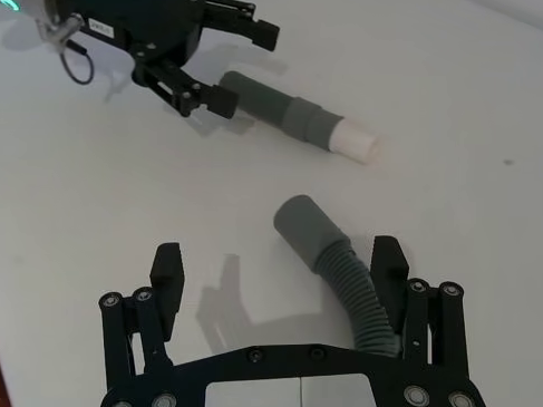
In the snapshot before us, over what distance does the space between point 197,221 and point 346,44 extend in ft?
0.67

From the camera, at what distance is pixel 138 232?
0.28m

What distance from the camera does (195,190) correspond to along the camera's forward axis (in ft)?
0.96

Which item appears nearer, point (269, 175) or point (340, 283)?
point (340, 283)

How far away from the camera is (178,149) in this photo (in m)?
0.32

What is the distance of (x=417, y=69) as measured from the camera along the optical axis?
0.34m

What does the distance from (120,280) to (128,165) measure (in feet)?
0.30

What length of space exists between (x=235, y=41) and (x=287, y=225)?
0.23m

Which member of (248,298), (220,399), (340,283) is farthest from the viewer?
(248,298)

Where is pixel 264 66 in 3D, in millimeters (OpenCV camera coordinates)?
(-6, -115, 366)

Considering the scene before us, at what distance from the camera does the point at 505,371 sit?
205 millimetres

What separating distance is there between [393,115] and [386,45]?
88 mm

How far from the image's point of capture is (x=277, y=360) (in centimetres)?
11.5

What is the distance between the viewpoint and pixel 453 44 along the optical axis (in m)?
0.35

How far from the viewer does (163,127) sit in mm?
332

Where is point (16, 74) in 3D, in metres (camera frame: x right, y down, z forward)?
(-0.239, -0.121, 0.401)

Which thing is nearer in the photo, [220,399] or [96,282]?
[220,399]

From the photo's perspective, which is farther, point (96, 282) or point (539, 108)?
point (539, 108)

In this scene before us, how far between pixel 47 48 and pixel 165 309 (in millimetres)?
376

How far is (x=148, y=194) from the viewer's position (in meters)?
0.30

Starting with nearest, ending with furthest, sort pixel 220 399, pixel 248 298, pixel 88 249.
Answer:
1. pixel 220 399
2. pixel 248 298
3. pixel 88 249

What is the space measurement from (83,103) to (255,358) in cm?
31.5

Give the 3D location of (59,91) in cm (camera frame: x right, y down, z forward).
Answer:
(-18.5, -9.7, 37.6)
